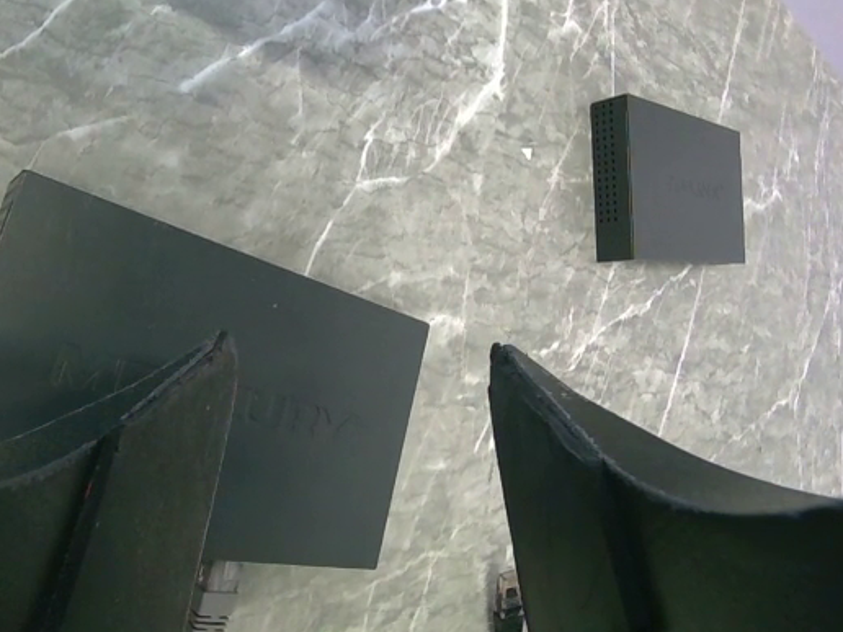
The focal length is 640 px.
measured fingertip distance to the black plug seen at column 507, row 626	24.4 cm
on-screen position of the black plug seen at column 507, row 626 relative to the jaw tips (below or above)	below
